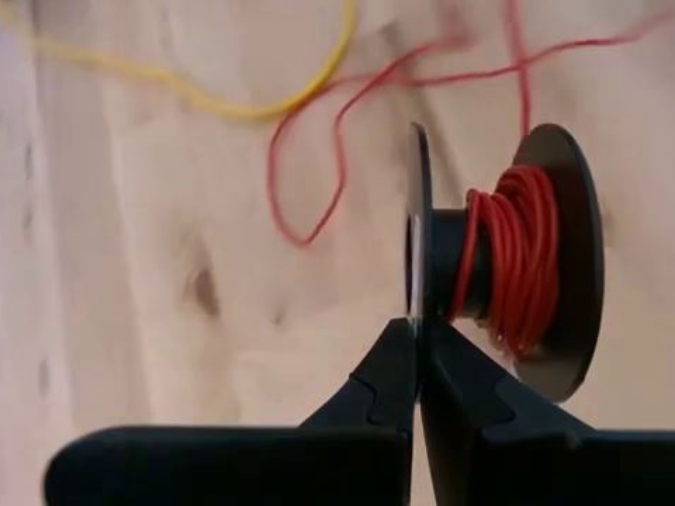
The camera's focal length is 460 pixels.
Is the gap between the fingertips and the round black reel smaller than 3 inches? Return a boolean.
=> True
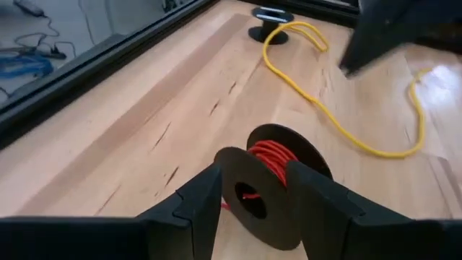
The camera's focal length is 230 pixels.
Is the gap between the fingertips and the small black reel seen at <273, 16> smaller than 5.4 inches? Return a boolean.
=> False
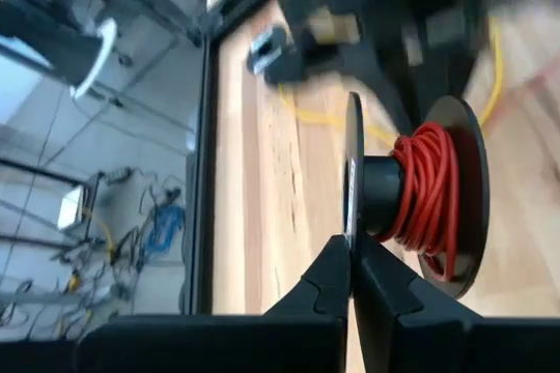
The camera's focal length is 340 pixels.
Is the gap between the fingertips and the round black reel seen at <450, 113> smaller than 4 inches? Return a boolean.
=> True
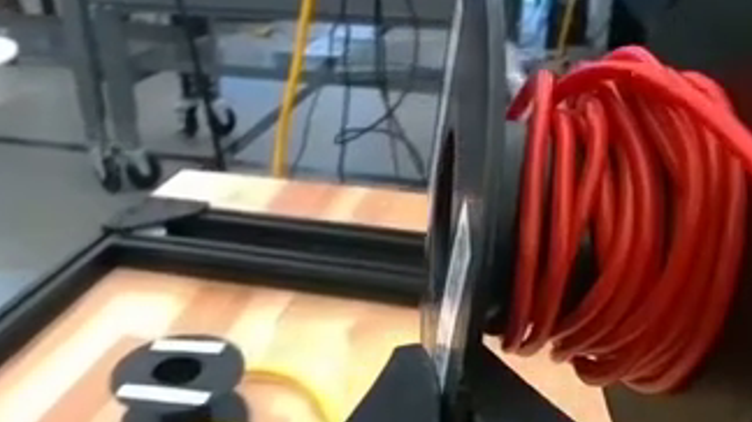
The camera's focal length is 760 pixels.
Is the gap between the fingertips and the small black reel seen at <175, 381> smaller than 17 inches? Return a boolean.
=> True
